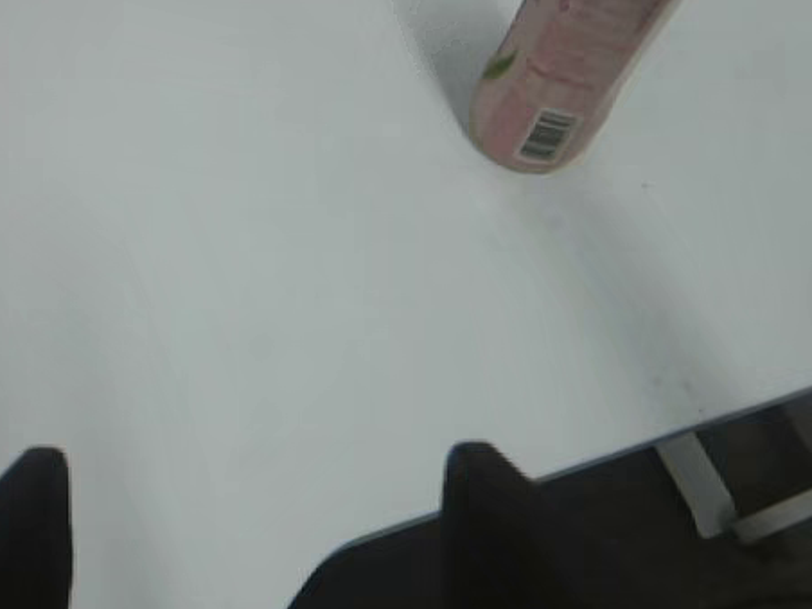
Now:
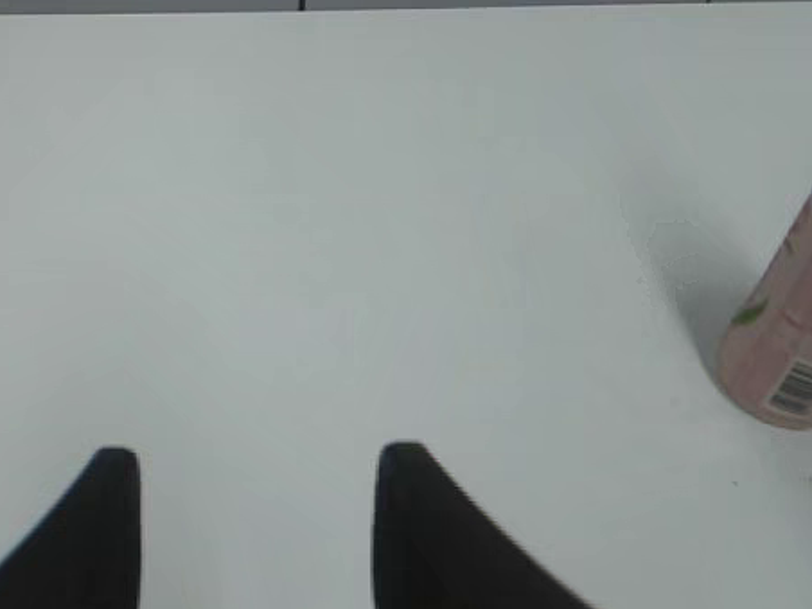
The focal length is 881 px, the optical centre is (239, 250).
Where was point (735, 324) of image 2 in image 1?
[487, 77]
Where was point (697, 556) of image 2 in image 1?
[460, 316]
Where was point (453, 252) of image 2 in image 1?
[203, 31]
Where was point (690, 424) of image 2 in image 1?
[448, 186]
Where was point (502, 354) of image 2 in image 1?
[263, 142]
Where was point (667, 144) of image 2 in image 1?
out of view
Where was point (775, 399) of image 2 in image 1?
[524, 149]
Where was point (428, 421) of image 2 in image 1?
[194, 228]
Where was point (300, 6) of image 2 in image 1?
out of view
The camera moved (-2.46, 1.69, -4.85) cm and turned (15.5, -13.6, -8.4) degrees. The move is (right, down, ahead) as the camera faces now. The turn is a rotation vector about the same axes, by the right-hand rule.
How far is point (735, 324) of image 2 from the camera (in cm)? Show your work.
In image 1: (487, 77)
Lens distortion: small
With the camera's turn undone = (487, 77) rotated by (-15.5, 13.6, 8.4) degrees = (737, 371)
Disparity in y = 371 - 324 = 47 px
Pixels from centre = 371 - 250 = 121 px
Depth = (focal length × move down - pixels from centre × move ahead) / disparity = (881 × 1.69 - 121 × (-4.85)) / 47 = (1488.89 - (-586.85)) / 47 = 2075.74 / 47 = 44.2 cm
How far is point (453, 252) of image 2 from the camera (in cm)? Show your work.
In image 1: (203, 31)
Lens distortion: small
With the camera's turn undone = (203, 31) rotated by (-15.5, 13.6, 8.4) degrees = (428, 284)
Disparity in y = 284 - 252 = 32 px
Pixels from centre = 284 - 250 = 34 px
Depth = (focal length × move down - pixels from centre × move ahead) / disparity = (881 × 1.69 - 34 × (-4.85)) / 32 = (1488.89 - (-164.9)) / 32 = 1653.79 / 32 = 51.7 cm
